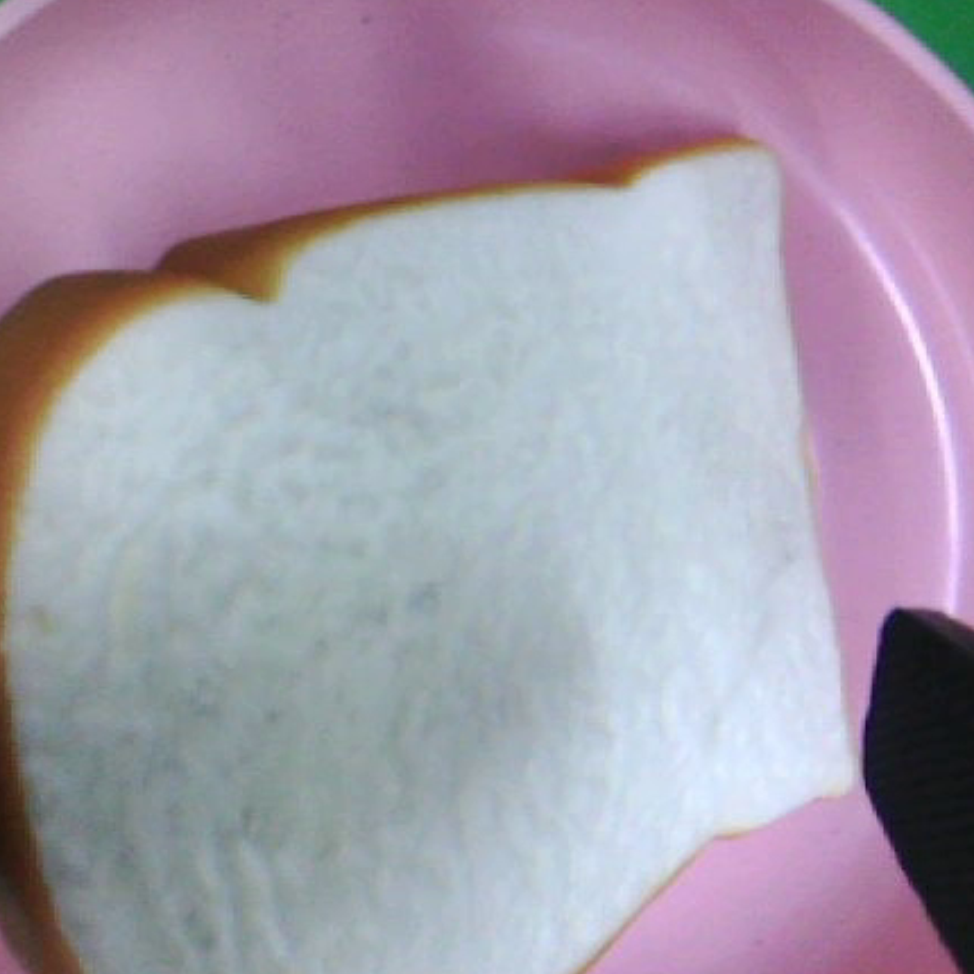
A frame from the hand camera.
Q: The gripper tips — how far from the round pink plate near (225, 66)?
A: Estimated at 0.099 meters.
